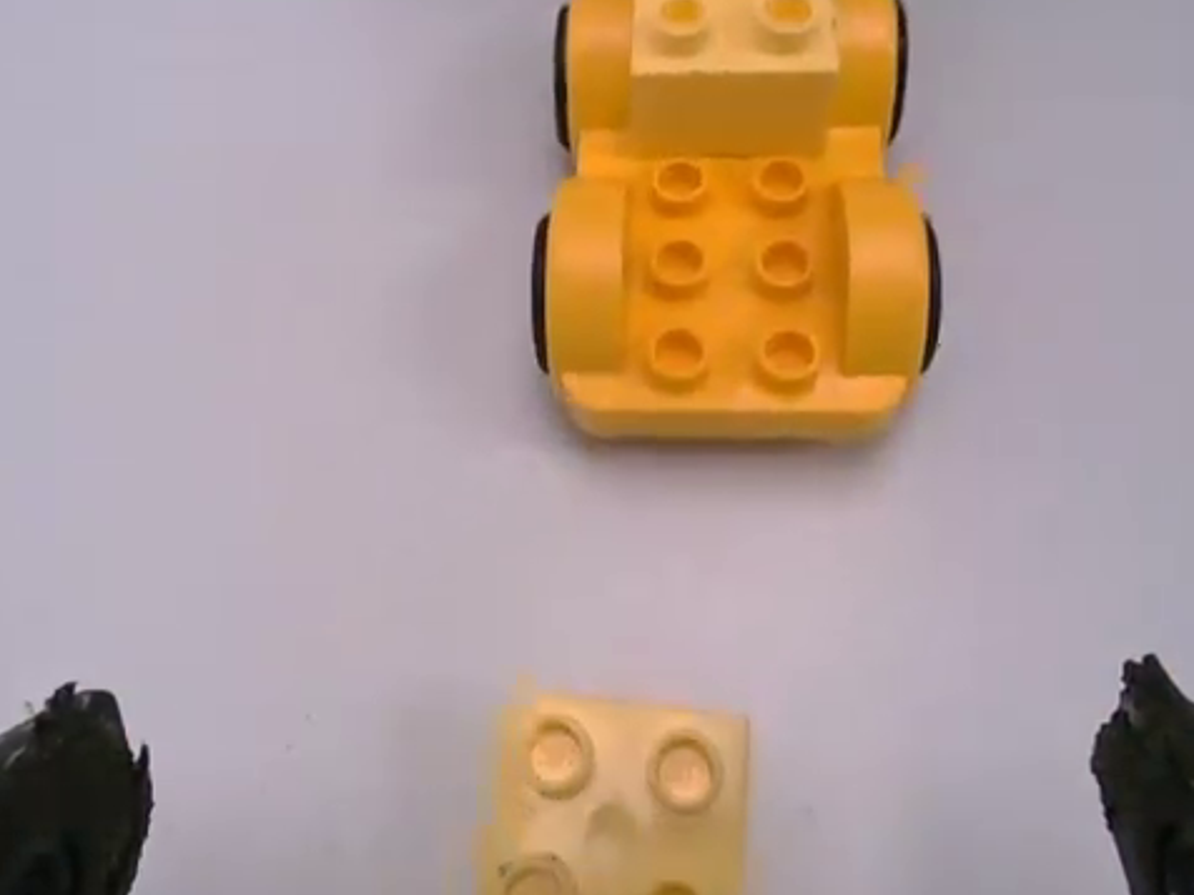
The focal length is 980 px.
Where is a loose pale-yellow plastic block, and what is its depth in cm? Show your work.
Location: (618, 853)
Edges: (486, 837), (744, 850)
Apparent size = √((744 - 486)² + (850 - 837)²) = 258 px
True size ≈ 3.1 cm
Distance from the camera = focal length · true size / apparent size = 980 · 3.1 / 258 = 11.8 cm
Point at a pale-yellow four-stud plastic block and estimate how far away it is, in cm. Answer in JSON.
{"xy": [731, 104], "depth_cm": 15.2}
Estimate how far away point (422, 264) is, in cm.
18.2
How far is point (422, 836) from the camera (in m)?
0.137
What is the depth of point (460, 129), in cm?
19.7
